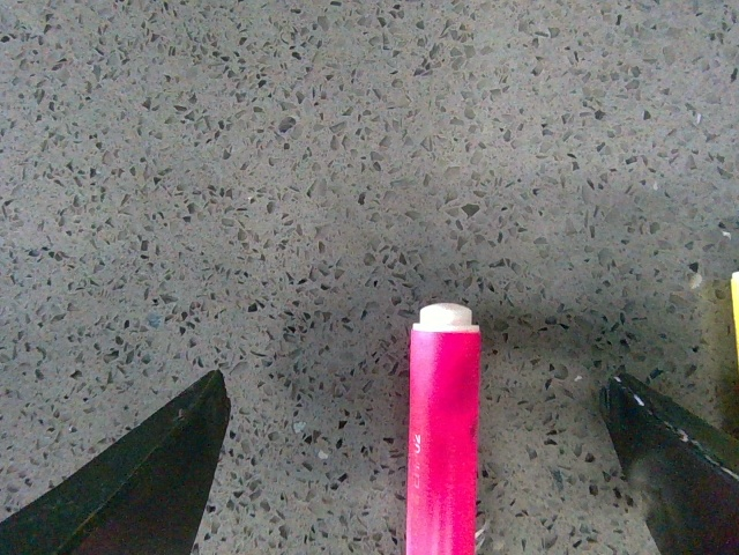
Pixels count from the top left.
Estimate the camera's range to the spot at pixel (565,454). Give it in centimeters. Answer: 10.5 centimeters.
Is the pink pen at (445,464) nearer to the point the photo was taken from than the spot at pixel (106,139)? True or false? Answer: True.
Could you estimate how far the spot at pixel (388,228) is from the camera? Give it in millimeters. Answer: 113 millimeters.
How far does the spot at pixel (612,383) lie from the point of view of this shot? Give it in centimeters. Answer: 9.9 centimeters.
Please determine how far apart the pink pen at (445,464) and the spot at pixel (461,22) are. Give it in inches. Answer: 4.1 inches.
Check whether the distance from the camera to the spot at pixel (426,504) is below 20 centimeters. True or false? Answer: True.
